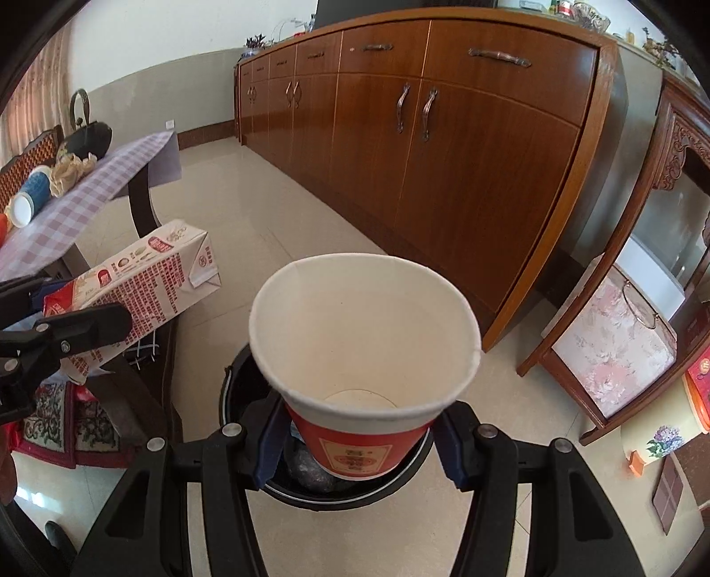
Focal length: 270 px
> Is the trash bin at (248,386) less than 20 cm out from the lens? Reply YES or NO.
NO
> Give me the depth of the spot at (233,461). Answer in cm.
6.5 cm
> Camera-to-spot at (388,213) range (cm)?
77.7 cm
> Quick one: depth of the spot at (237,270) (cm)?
77.1 cm
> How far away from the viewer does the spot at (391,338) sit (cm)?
11.8 cm
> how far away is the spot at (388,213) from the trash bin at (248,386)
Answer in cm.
63.8 cm
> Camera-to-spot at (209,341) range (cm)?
58.8 cm
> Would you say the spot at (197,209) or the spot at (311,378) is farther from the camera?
the spot at (197,209)
